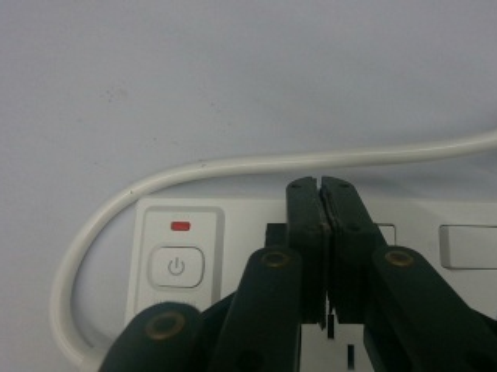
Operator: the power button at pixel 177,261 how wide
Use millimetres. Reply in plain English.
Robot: The breadth of the power button at pixel 177,261 is about 18 millimetres.
